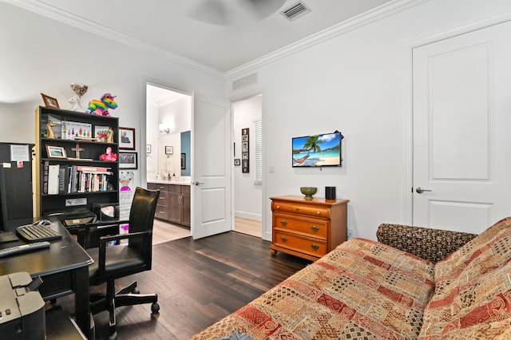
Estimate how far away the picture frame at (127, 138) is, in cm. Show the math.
Edges: (126, 127), (127, 150)
Real size ≈ 31.7 cm
Size in the image = √((127 - 126)² + (150 - 127)²) = 23 px
Focal length ≈ 240 px
Distance = focal length × real size / size in the image = 240 × 31.7 / 23 = 330.8 cm
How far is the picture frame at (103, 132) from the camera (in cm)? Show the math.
Edges: (94, 128), (110, 128)
Real size ≈ 20.3 cm
Size in the image = 110 - 94 = 16 px
Distance = focal length × real size / size in the image = 240 × 20.3 / 16 = 304.5 cm
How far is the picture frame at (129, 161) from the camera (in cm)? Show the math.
Edges: (118, 160), (137, 160)
Real size ≈ 27.8 cm
Size in the image = 137 - 118 = 19 px
Distance = focal length × real size / size in the image = 240 × 27.8 / 19 = 351.2 cm
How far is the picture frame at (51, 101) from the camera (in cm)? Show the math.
Edges: (40, 93), (59, 108)
Real size ≈ 25.9 cm
Size in the image = √((59 - 40)² + (108 - 93)²) = 24 px
Distance = focal length × real size / size in the image = 240 × 25.9 / 24 = 259.0 cm
